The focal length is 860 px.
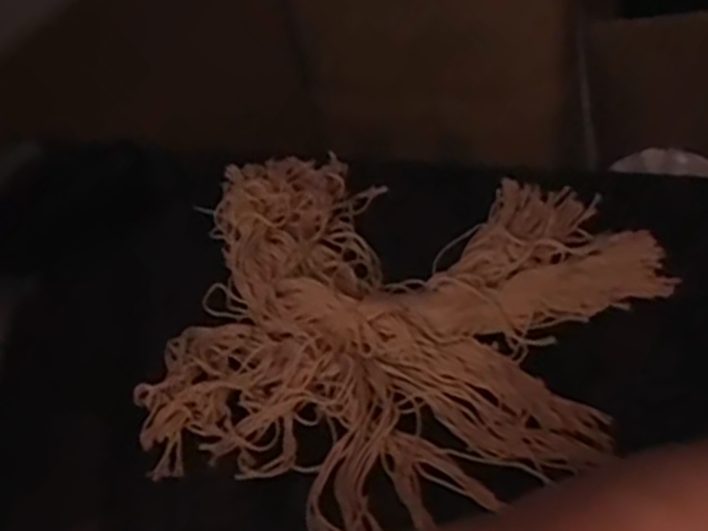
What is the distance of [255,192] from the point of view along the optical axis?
620 mm

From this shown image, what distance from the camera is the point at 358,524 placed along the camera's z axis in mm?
433

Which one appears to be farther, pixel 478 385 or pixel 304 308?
pixel 304 308

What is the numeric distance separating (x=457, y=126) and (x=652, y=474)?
1081 mm

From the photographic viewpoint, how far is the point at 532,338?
1.648 ft

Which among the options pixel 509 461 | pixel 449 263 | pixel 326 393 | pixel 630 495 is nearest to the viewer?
pixel 630 495

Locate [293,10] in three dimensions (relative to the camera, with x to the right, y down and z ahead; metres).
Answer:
(-0.108, -0.457, 1.551)

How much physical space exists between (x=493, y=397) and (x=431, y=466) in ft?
0.179

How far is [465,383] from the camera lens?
1.584ft

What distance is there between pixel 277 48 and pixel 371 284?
110.1 centimetres

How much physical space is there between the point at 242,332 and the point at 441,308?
0.130 m

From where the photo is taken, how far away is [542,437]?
0.443 meters

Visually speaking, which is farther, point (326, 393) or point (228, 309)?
point (228, 309)

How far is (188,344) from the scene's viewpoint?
54.7 cm

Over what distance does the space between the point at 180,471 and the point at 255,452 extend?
1.75 inches

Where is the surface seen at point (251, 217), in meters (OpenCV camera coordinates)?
(-0.071, -0.034, 0.600)

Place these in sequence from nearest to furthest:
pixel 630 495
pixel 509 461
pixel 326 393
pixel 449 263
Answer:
pixel 630 495
pixel 509 461
pixel 326 393
pixel 449 263

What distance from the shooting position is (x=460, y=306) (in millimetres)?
513

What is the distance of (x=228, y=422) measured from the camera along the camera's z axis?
0.489 meters

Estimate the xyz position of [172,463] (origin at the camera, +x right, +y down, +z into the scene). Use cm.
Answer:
(-10.2, 11.2, 48.8)

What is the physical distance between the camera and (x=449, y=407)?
477mm

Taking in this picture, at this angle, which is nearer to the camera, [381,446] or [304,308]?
[381,446]

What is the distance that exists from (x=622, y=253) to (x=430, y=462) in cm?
18.7
